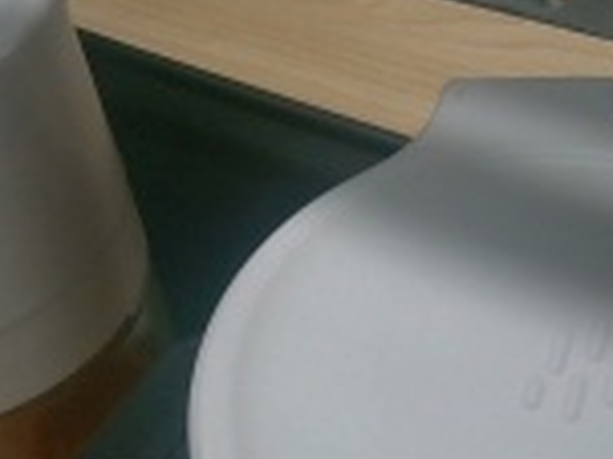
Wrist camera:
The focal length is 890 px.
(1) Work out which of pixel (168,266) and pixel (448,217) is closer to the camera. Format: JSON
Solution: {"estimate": "pixel (448,217)"}
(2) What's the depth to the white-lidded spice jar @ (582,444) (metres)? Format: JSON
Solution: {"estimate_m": 0.061}
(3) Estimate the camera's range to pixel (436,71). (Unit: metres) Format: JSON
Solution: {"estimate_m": 0.384}
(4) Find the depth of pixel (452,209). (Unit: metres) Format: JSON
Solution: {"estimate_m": 0.083}
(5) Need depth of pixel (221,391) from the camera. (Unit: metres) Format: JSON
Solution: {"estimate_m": 0.070}
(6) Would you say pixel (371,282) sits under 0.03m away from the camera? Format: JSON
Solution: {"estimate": false}
